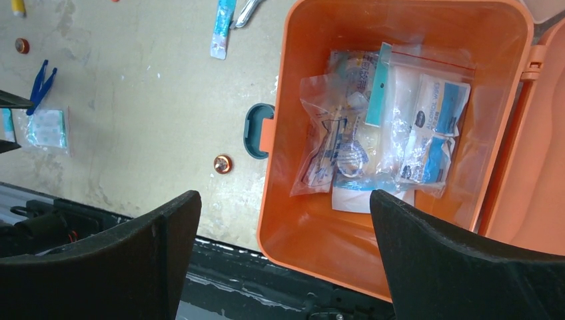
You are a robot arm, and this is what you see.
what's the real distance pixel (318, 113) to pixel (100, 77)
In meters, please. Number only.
0.386

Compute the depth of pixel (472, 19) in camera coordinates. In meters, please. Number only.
0.197

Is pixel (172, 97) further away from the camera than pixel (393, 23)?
yep

